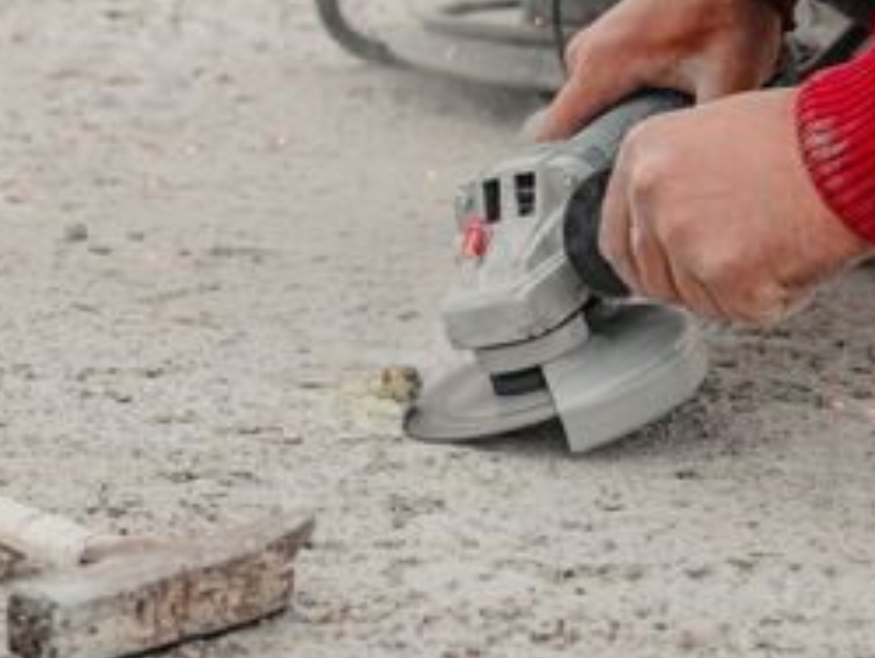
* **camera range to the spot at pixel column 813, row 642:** 1.048 meters
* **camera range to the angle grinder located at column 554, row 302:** 1.187 meters
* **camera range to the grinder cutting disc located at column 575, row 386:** 1.187 meters
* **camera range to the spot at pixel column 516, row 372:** 1.201 meters
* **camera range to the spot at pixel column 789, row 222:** 1.044 meters
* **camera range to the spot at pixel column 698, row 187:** 1.054 meters
